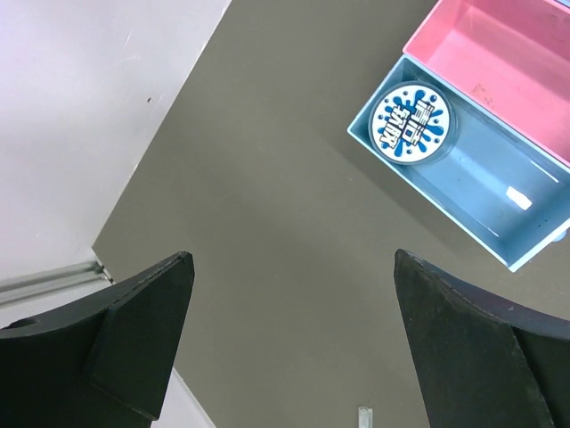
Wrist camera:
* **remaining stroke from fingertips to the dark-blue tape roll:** 147 mm
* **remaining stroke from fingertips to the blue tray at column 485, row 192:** 136 mm
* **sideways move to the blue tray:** 174 mm right
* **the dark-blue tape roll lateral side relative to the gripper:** Right
